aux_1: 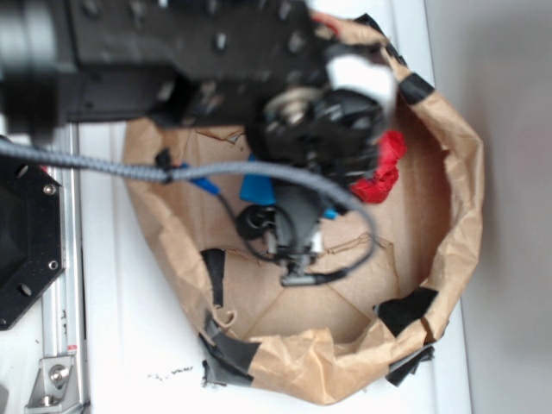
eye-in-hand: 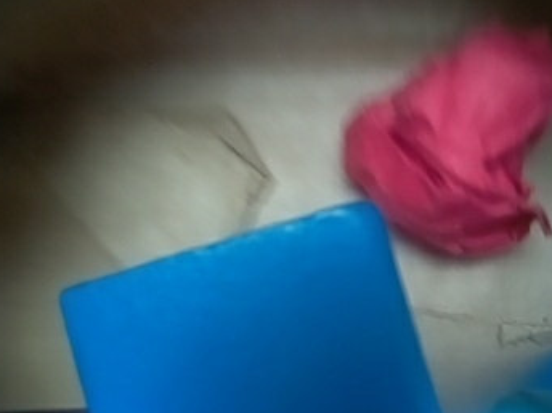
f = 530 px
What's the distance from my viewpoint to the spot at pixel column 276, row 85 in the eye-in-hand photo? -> 176 millimetres.
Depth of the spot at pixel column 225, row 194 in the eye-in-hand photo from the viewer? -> 175 millimetres.
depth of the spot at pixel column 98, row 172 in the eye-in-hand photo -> 180 millimetres.
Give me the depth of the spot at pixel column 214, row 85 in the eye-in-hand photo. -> 179 millimetres.
